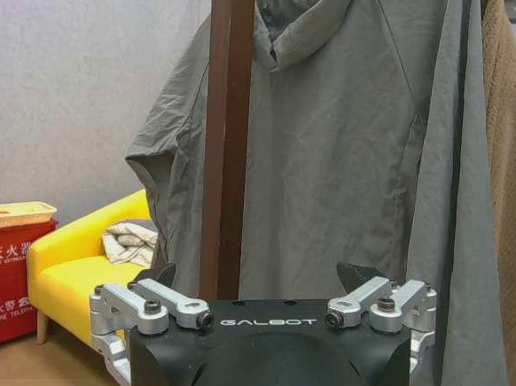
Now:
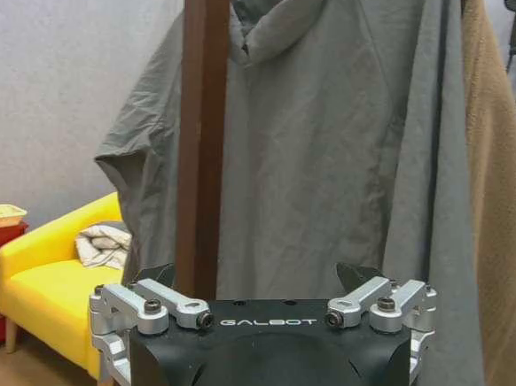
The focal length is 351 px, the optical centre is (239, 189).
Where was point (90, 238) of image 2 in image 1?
[116, 235]
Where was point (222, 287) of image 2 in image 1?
[246, 281]
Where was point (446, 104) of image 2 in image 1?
[466, 105]
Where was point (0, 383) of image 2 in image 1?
[32, 371]
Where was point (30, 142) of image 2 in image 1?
[60, 143]
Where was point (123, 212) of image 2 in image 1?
[151, 209]
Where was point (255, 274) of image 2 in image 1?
[281, 267]
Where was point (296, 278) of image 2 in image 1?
[320, 271]
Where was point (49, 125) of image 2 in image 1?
[77, 126]
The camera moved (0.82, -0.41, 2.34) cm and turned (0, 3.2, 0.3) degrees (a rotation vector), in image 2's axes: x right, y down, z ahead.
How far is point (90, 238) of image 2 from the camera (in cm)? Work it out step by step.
Same point in image 1: (116, 235)
Lens distortion: small
Without the rotation = (116, 235) rotated by (0, -3.2, -0.3) degrees = (94, 237)
Parallax in x = 94 - 90 = 4 px, too small to triangulate
Estimated depth ≈ 170.5 cm
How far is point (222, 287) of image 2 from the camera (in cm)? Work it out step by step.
Same point in image 1: (246, 281)
Lens distortion: small
Without the rotation = (246, 281) rotated by (0, -3.2, -0.3) degrees = (227, 281)
Parallax in y = 281 - 287 = -6 px, too small to triangulate
Estimated depth ≈ 45.6 cm
